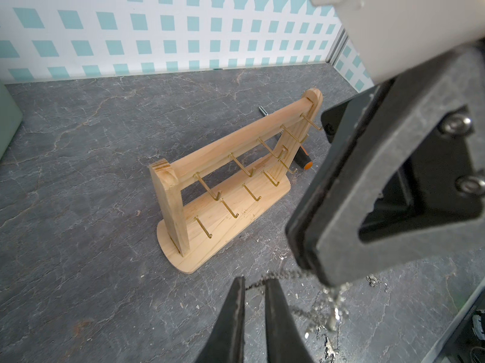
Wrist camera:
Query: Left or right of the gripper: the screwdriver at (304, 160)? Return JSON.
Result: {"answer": "right"}
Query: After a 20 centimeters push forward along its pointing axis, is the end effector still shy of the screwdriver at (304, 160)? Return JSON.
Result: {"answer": true}
